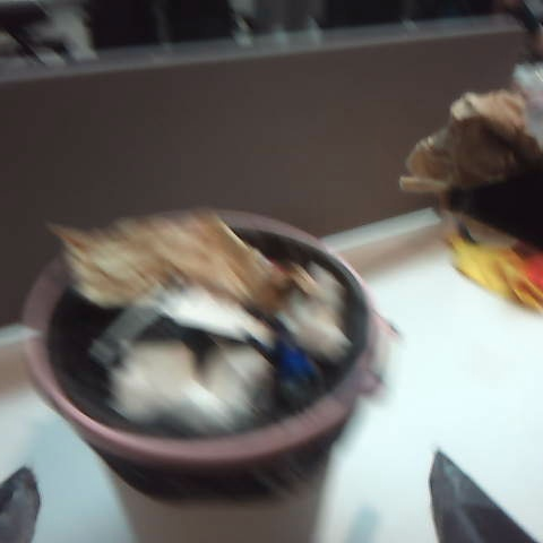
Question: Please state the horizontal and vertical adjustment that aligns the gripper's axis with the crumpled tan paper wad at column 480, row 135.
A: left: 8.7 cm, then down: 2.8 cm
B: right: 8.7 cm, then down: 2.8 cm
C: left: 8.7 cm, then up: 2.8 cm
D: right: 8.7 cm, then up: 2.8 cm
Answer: D

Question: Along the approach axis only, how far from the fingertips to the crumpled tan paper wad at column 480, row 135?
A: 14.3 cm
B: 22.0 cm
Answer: A

